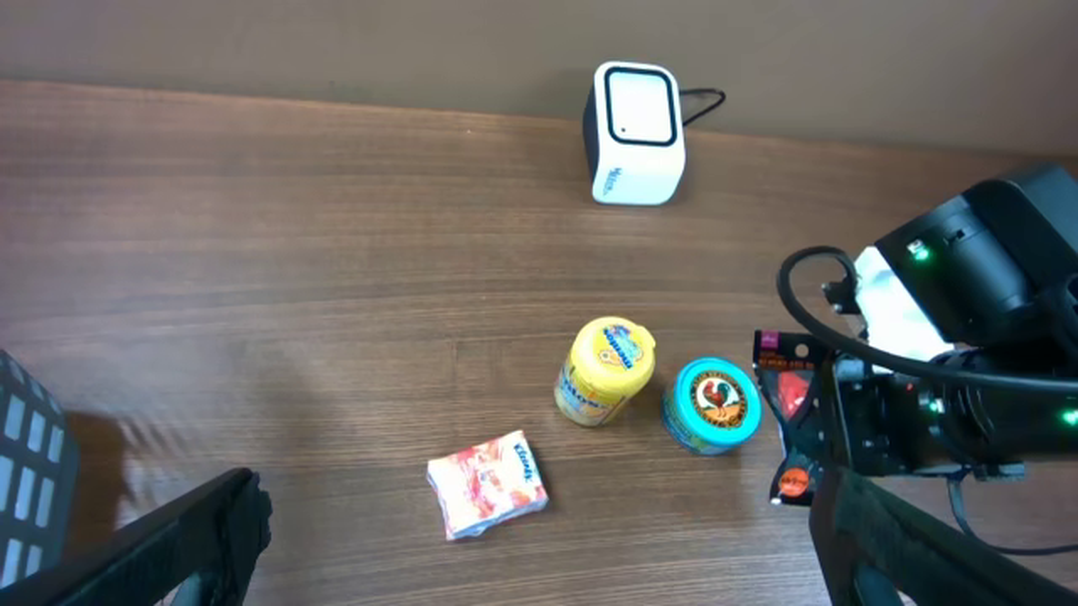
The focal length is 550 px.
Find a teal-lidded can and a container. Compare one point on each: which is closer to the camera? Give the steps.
Teal-lidded can: pixel (713, 413), depth ≈ 42.3 cm
Container: pixel (608, 367), depth ≈ 36.5 cm
Depths: 36.5 < 42.3
Closer: container
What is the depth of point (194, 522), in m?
0.076
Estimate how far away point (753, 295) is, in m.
0.537
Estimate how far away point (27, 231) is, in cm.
43.9
